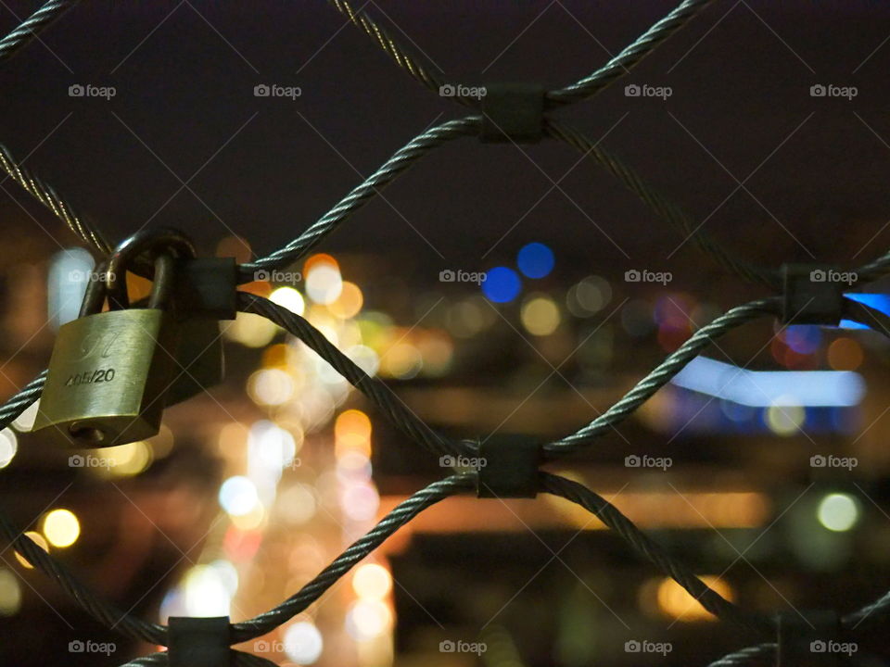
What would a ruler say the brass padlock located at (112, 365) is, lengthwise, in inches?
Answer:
1.3
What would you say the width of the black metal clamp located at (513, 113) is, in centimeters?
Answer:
1.1
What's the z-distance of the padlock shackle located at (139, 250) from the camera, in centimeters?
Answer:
20.2
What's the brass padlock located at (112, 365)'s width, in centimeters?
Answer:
1.8
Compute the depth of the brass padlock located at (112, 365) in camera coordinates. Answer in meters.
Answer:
0.193
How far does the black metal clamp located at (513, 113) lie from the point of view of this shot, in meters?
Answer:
0.209
